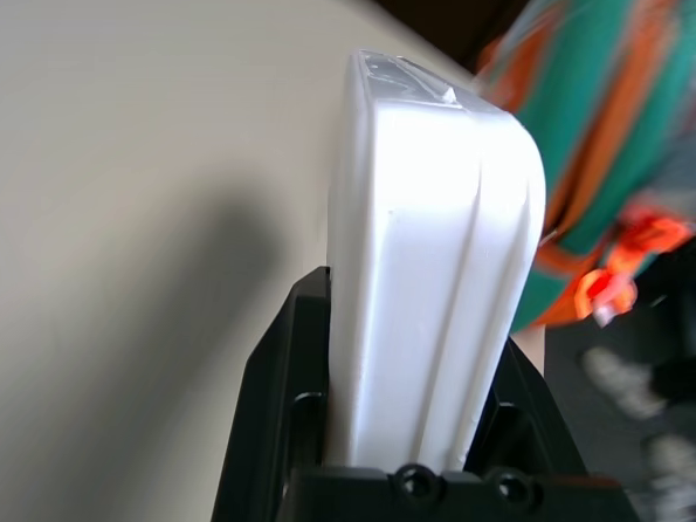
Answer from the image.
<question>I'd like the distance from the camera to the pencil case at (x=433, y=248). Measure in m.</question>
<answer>around 0.068 m</answer>
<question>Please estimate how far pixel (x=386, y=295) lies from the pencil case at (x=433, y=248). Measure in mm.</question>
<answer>around 10 mm</answer>
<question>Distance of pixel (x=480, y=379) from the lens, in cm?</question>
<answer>around 7.9 cm</answer>
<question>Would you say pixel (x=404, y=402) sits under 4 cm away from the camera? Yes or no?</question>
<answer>no</answer>
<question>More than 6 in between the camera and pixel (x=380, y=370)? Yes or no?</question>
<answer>no</answer>
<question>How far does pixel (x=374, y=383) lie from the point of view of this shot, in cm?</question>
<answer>around 7.6 cm</answer>
